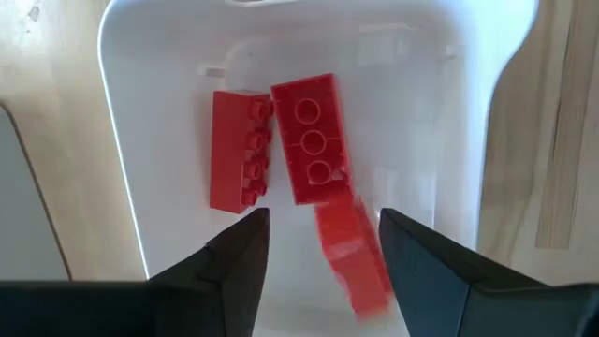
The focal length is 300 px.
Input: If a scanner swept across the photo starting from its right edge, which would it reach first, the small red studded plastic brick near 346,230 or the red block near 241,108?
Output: the small red studded plastic brick
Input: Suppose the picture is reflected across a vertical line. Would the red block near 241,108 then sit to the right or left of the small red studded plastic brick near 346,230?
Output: right
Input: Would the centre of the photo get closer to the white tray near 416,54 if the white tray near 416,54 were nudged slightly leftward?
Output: yes
